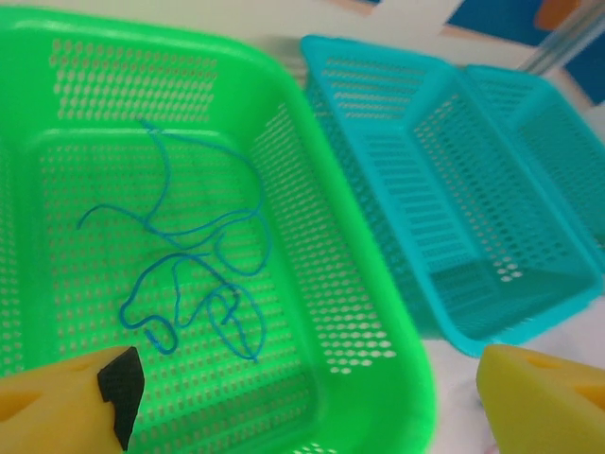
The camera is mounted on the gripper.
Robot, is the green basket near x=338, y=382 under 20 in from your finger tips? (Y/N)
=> Y.
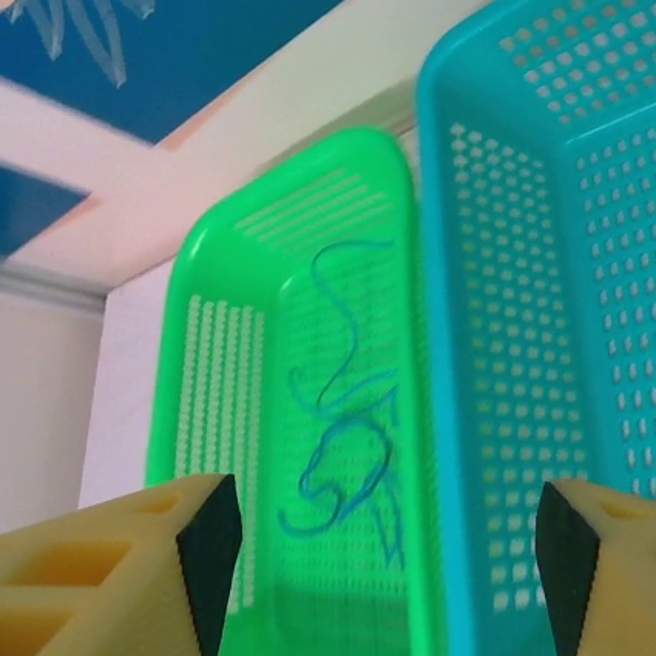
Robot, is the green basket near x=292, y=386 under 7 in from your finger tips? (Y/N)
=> N.
